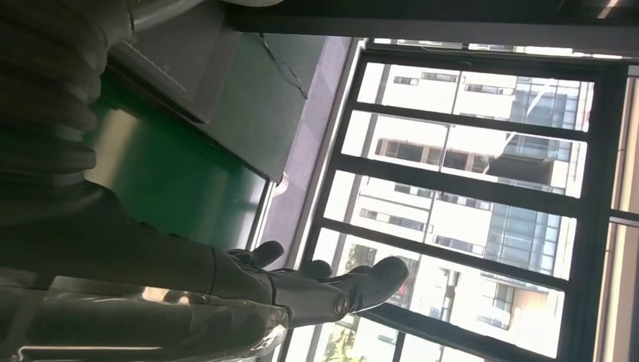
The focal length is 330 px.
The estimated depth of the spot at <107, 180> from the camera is 17.1 in.
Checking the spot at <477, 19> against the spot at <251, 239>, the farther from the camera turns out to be the spot at <251, 239>.
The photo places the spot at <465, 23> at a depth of 11.9 in.
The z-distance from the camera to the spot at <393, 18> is 12.7 in.
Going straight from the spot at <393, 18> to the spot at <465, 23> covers 2.7 in.
